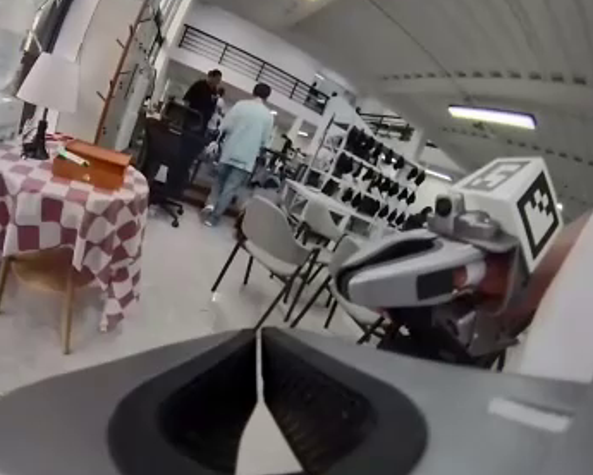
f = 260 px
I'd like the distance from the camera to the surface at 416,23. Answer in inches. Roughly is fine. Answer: ~82 in.
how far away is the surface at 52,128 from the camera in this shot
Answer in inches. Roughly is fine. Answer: ~58 in.
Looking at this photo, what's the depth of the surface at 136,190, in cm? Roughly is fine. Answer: ~80 cm.
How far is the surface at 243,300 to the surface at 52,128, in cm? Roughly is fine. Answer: ~219 cm.
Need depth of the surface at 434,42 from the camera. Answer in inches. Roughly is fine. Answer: ~89 in.
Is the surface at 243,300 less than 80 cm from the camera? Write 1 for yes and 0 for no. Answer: 0
